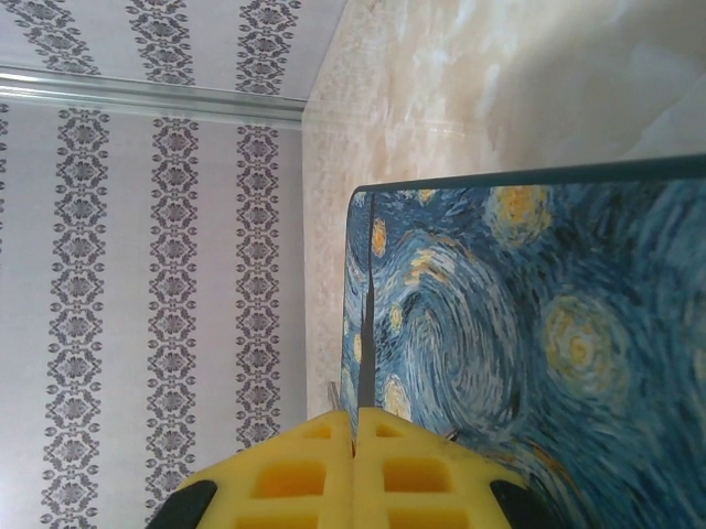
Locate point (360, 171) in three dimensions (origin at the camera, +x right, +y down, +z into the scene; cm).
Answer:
(0.6, -9.2, 40.9)

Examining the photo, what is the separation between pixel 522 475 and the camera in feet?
0.246

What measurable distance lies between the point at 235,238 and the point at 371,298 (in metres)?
0.619

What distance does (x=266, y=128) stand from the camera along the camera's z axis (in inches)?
29.93

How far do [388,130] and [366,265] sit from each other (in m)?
0.218

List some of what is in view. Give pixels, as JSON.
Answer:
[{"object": "key", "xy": [333, 396]}]

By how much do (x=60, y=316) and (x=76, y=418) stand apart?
152mm

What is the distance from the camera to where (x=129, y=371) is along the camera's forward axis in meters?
0.660

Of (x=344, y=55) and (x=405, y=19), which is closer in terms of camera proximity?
(x=405, y=19)

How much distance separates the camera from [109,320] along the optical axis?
65.9 cm

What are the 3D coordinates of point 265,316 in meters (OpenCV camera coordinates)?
(-0.147, 0.080, 0.728)

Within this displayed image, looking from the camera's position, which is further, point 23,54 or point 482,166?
point 23,54

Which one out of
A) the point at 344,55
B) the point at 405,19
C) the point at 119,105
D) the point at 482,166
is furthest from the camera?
the point at 119,105

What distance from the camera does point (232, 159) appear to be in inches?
29.09

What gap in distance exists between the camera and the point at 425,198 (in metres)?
0.113

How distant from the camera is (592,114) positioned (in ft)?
0.495

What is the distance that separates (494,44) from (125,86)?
25.87 inches

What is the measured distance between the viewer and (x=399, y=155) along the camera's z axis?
1.040 feet
